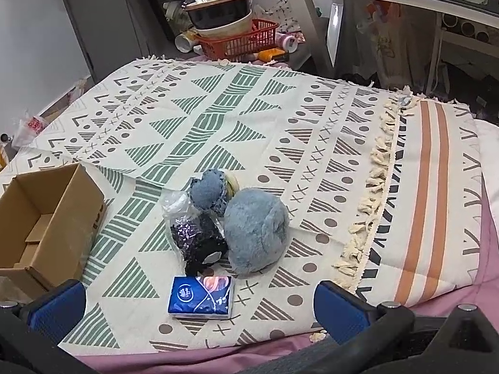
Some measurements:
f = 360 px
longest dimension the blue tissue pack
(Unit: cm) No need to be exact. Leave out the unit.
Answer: 7
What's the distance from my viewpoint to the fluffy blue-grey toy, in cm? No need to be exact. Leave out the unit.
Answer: 39
